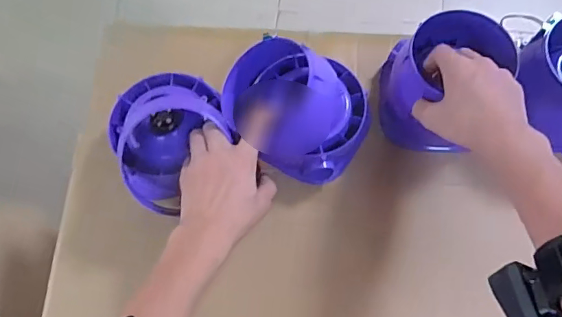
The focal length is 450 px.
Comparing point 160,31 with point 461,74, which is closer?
point 461,74

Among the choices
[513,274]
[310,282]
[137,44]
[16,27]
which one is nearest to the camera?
[513,274]

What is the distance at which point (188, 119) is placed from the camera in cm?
48.3

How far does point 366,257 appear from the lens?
50.4cm

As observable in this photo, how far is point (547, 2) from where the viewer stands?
127.6cm

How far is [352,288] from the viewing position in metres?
0.498

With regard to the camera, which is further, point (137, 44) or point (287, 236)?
point (137, 44)

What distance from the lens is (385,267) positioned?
0.501 meters

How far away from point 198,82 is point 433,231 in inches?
12.34

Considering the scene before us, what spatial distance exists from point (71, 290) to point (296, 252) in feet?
0.825

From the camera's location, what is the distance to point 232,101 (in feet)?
1.557

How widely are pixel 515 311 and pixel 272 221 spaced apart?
265 millimetres

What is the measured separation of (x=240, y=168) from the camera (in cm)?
42.9

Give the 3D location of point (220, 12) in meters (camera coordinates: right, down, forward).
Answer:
(-0.171, -0.413, 1.333)

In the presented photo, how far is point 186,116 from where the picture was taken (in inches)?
19.11

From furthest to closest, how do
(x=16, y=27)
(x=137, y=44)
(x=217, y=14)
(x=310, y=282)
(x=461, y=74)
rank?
(x=16, y=27)
(x=217, y=14)
(x=137, y=44)
(x=310, y=282)
(x=461, y=74)

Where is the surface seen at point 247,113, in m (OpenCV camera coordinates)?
(-0.034, -0.045, 0.472)

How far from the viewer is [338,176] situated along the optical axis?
0.530 metres

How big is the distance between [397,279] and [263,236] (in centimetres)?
15.7

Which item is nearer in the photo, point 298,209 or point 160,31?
point 298,209

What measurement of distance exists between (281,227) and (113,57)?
0.337 metres

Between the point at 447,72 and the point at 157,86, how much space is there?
1.024 ft

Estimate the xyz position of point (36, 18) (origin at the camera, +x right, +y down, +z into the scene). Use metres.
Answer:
(-0.847, -0.477, 1.622)
